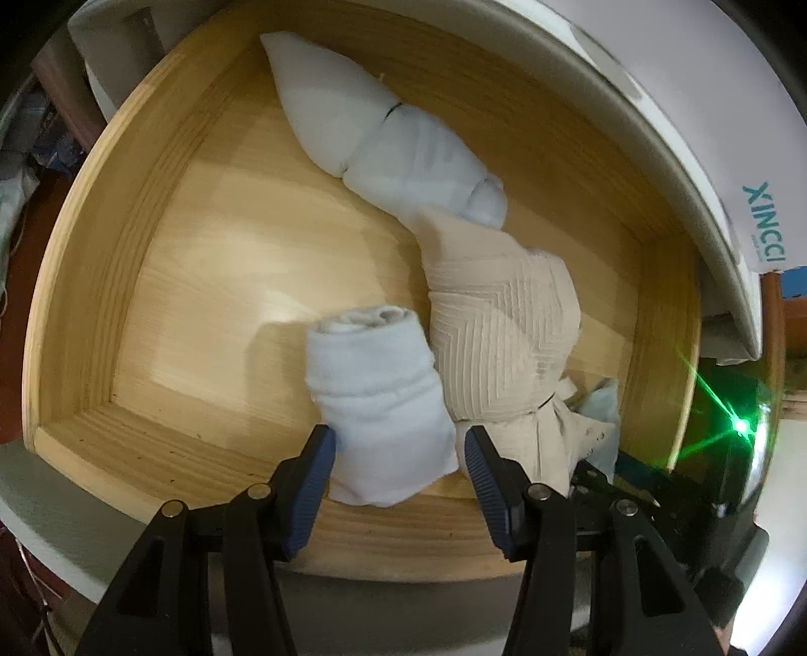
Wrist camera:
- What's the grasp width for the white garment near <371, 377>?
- 51 millimetres.
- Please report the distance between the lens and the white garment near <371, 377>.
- 115 millimetres.
